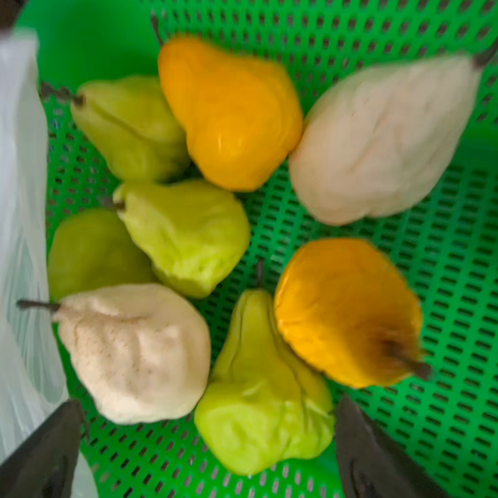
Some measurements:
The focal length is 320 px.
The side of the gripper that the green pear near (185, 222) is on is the left.
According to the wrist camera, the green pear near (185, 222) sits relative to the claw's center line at 18 mm up.
